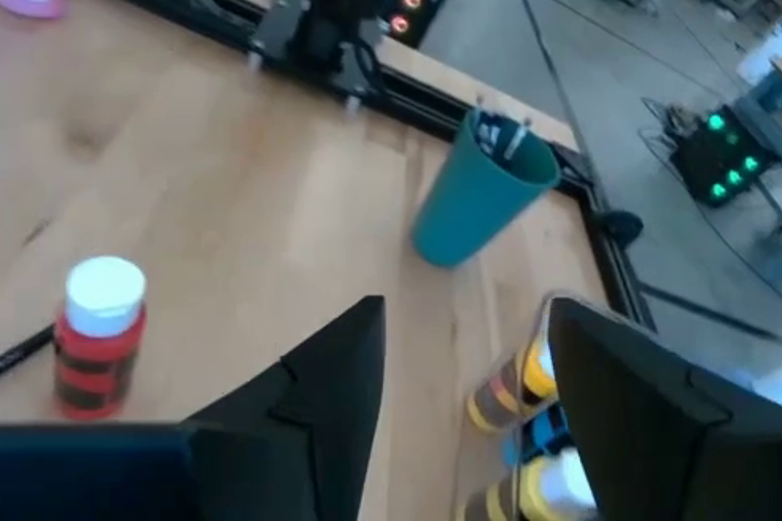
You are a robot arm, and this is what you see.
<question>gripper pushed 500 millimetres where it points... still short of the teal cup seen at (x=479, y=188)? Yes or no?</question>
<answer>No</answer>
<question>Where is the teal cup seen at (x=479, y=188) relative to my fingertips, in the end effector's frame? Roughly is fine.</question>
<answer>Using the gripper's own axes, the move from the fingertips to the teal cup seen at (x=479, y=188) is 29 millimetres to the right, 50 millimetres down and 276 millimetres forward.</answer>
